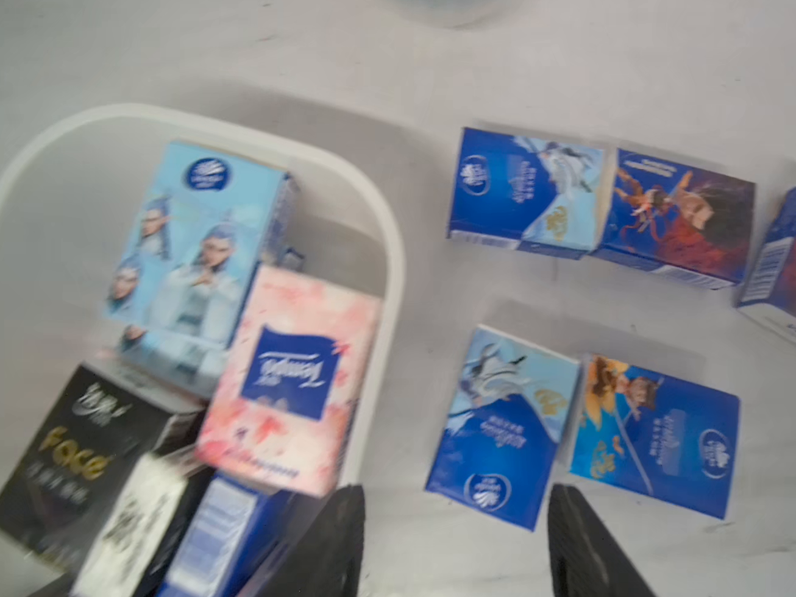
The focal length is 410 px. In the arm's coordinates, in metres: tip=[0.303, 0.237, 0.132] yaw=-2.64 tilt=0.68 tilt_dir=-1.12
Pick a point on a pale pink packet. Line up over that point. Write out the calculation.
Pale pink packet: at (287, 388)
Going straight down, the gripper lands at: (451, 444)
Error right in the image ~ -0.064 m
Error up in the image ~ 0.023 m
Image right, in the arm's axes = (cos(yaw), sin(yaw)) = (cos(-2.64), sin(-2.64)) = (-0.877, -0.481)
Image up, in the arm's axes = (-sin(yaw), cos(yaw)) = (0.481, -0.877)
Move = error right * image right + error up * image up = -0.064 * (-0.877, -0.481) + 0.023 * (0.481, -0.877) = (0.067, 0.011) m
Goal = tip + move = (0.303, 0.237) + (0.067, 0.011) = (0.370, 0.248) m
Distance to move = sqrt(0.067**2 + 0.011**2) = 0.068 m
Already lined up (within 0.02 m)? 0.068 >= 0.02, so no
